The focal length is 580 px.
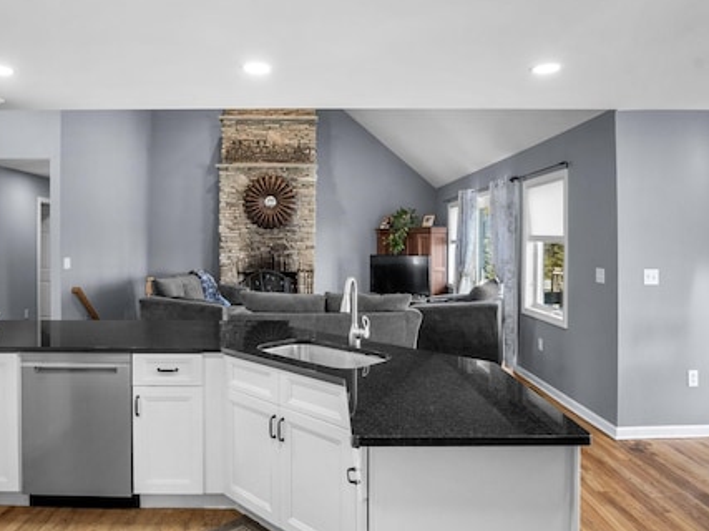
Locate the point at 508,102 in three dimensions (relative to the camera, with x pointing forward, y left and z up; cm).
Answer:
(389, -100, 106)

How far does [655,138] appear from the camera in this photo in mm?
4283

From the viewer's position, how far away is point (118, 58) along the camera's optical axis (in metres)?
2.97

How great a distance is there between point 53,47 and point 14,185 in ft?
16.0

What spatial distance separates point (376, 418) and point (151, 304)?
4.67 meters

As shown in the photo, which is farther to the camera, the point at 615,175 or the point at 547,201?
the point at 547,201

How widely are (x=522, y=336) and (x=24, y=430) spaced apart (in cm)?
468

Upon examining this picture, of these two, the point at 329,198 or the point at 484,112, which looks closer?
the point at 484,112

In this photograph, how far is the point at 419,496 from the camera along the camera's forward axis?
157 centimetres

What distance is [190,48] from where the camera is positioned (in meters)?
2.86

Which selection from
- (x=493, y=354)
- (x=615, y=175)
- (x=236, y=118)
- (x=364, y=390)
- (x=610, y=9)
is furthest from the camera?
(x=236, y=118)

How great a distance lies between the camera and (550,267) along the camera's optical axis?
229 inches

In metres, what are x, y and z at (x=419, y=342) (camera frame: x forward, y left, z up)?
(5.45, -0.60, -0.72)

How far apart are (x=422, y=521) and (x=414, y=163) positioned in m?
8.07

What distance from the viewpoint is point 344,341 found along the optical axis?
9.53ft

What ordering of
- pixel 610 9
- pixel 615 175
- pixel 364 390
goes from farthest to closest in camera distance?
pixel 615 175 > pixel 610 9 > pixel 364 390

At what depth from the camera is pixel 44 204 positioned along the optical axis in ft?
24.8

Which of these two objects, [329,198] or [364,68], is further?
[329,198]

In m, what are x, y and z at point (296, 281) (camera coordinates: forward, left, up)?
(8.71, 0.88, -0.24)

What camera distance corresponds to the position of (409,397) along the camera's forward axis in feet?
6.13

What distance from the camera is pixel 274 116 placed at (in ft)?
28.6

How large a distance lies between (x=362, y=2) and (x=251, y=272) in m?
6.55

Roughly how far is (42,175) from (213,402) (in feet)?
19.1
